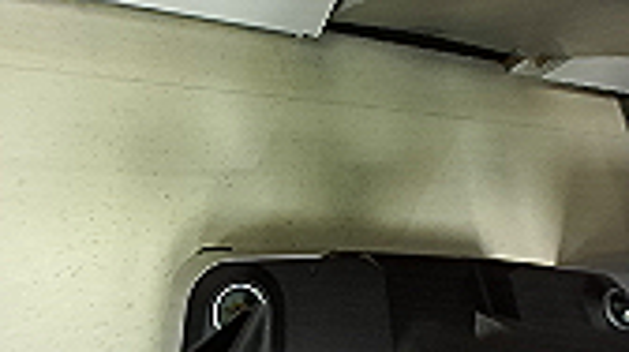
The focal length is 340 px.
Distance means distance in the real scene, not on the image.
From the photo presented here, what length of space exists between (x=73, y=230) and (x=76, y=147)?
0.503ft

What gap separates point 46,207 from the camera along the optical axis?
591 millimetres

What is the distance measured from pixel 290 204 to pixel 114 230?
12.86 inches

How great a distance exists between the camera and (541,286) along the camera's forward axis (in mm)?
481

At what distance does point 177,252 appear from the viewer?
0.622 m

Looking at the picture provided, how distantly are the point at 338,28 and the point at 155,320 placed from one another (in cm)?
77.7

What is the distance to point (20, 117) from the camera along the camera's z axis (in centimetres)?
61.8

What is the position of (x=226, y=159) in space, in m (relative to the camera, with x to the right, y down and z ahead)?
(-0.181, -0.035, 0.700)

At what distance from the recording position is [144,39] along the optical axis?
2.354 feet

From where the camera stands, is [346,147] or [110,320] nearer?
[110,320]

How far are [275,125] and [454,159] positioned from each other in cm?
47.4

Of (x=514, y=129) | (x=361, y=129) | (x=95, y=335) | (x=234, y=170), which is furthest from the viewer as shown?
(x=514, y=129)

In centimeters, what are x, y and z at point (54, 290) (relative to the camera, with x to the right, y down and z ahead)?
(-43.0, 18.9, 56.1)

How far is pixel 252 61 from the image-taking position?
2.555 ft

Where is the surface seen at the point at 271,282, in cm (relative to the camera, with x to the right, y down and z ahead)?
(-4.7, 11.6, 37.0)

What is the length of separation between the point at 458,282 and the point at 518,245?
0.488m

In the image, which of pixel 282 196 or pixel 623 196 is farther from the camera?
pixel 623 196

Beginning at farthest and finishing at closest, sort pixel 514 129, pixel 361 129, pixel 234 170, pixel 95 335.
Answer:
pixel 514 129 → pixel 361 129 → pixel 234 170 → pixel 95 335

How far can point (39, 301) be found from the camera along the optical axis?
1.809ft

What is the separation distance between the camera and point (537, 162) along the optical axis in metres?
0.974

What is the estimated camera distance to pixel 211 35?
2.511ft

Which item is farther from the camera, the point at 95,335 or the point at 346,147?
the point at 346,147

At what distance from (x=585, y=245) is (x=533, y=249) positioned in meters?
0.196
